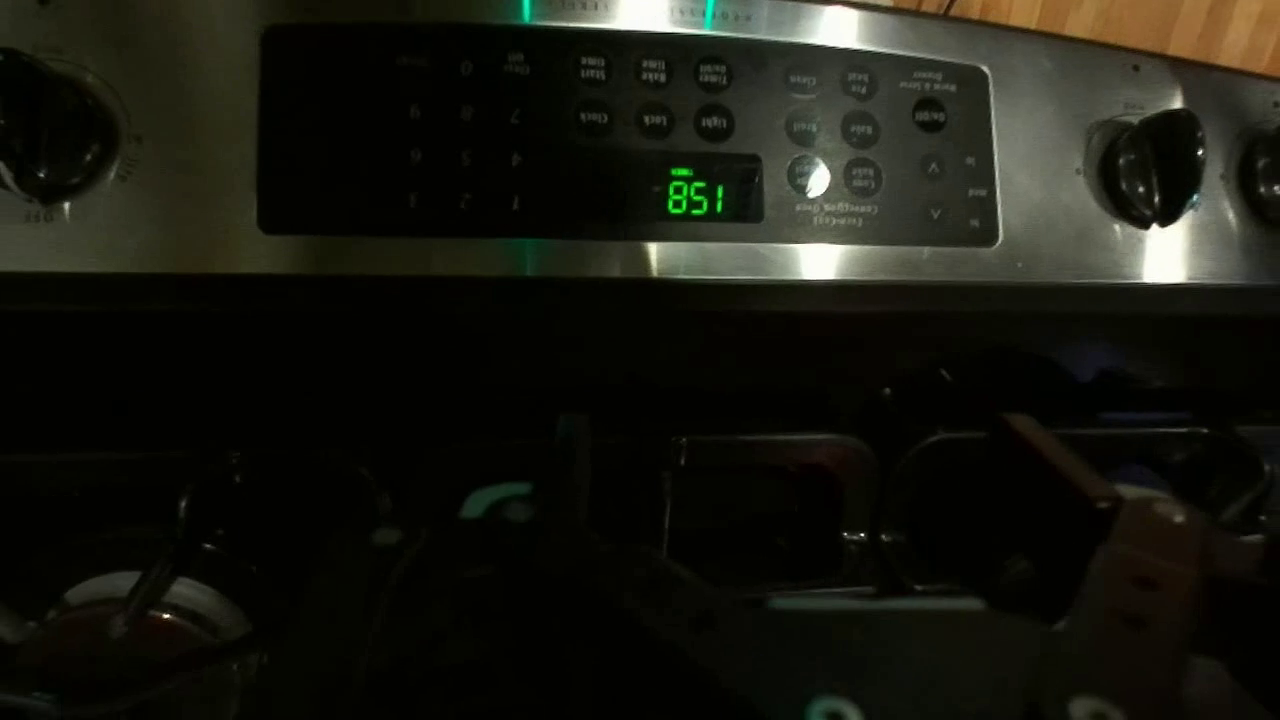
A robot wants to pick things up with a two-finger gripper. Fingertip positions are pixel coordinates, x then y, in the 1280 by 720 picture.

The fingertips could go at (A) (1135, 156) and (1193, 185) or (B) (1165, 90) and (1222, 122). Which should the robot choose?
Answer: A

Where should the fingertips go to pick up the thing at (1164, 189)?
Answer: [[1088, 174], [1210, 212]]

